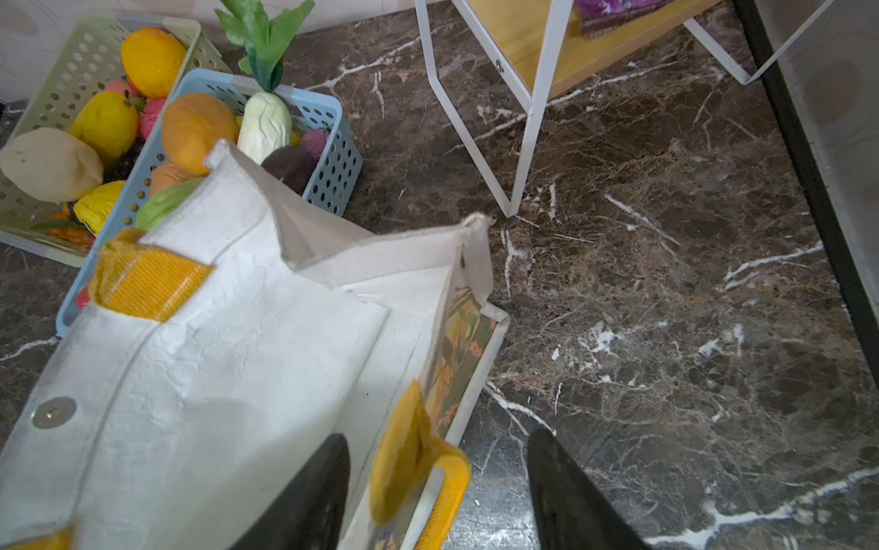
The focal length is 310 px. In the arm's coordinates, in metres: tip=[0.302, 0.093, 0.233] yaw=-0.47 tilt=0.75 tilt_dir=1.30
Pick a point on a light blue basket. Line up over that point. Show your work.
Light blue basket: pixel (316, 109)
Going straight down, the gripper lands at: (475, 385)
Gap right in the picture ≈ -0.152 m
Gap up in the picture ≈ 0.262 m
Picture right, in the arm's axes = (cos(yaw), sin(yaw)) = (cos(-0.47), sin(-0.47)) = (0.892, -0.453)
Picture up, in the arm's axes = (-sin(yaw), cos(yaw)) = (0.453, 0.892)
Move = gap right × picture right + gap up × picture up = -0.152 × (0.892, -0.453) + 0.262 × (0.453, 0.892) = (-0.017, 0.303) m
New position = tip + move = (0.302, 0.093) + (-0.017, 0.303) = (0.285, 0.396) m
Distance to move = √((-0.017)² + 0.303²) = 0.303 m
Lined up already (within 0.02 m)? 0.303 ≥ 0.02, so no
